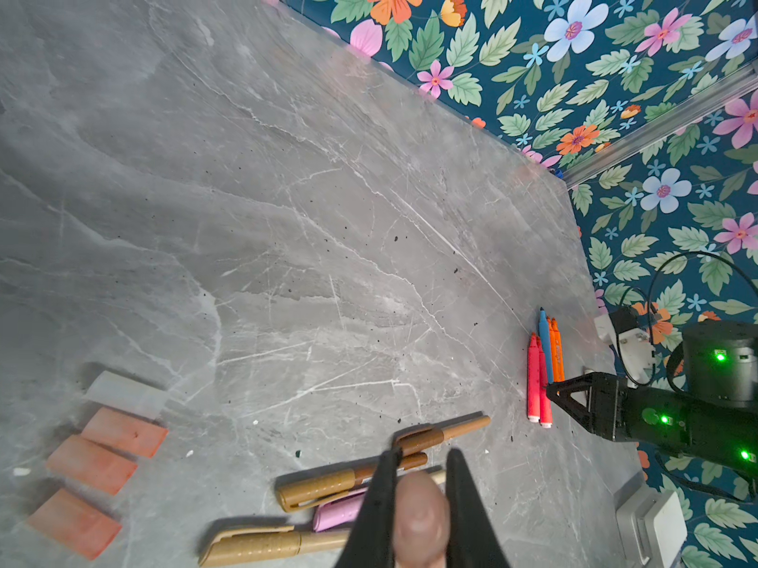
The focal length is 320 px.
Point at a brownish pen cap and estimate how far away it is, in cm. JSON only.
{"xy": [420, 516], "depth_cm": 6.7}
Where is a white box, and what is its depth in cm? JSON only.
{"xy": [650, 526], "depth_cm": 48.0}
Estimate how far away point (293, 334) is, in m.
0.265
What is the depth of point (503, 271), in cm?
49.7
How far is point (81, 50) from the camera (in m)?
0.223
